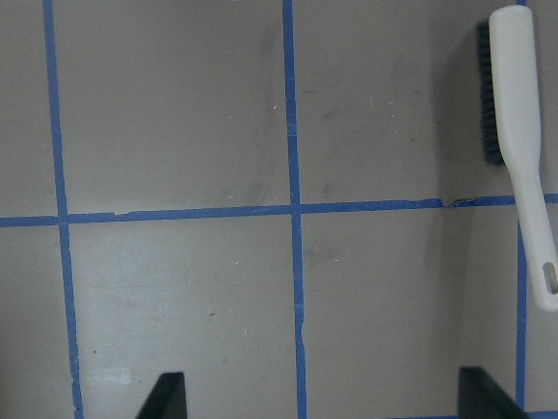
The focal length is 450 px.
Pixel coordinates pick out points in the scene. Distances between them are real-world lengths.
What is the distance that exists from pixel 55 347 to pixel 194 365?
0.151m

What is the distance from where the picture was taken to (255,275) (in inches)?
18.67

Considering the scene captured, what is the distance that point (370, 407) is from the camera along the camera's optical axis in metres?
0.482

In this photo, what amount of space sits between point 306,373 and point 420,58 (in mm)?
351

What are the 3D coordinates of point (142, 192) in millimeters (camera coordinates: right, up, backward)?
(-143, 18, -470)

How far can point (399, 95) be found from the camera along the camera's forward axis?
45.9 centimetres

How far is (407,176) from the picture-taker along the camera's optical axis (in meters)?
0.465

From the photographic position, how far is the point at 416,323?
0.475 meters

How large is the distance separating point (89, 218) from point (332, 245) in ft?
0.844

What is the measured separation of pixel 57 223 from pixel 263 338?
250mm

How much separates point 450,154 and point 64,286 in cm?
43.1

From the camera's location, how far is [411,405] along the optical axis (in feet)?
1.578

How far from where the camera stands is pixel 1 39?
46.1cm

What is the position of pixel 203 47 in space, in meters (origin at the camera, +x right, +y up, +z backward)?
(-0.076, 0.164, -0.459)

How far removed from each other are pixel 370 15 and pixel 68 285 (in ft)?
1.382

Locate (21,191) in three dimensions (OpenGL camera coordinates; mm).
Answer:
(-270, 19, -472)

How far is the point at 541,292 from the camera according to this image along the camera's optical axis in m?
0.389

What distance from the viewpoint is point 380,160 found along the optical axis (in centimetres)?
46.4
